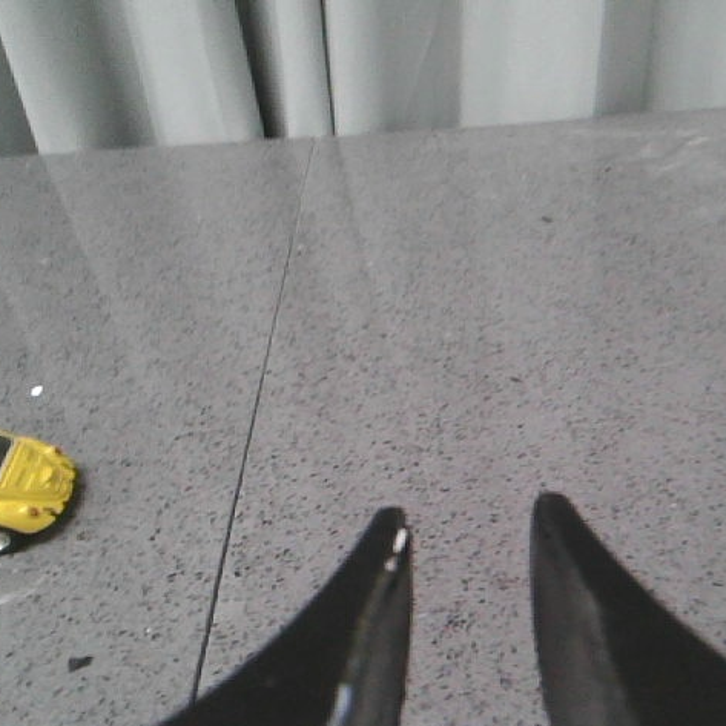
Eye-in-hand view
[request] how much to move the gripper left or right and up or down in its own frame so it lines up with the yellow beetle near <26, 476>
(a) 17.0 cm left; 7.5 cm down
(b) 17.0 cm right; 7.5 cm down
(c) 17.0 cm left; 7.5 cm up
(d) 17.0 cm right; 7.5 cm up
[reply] a
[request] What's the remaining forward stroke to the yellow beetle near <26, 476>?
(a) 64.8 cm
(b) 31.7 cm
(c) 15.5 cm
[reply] c
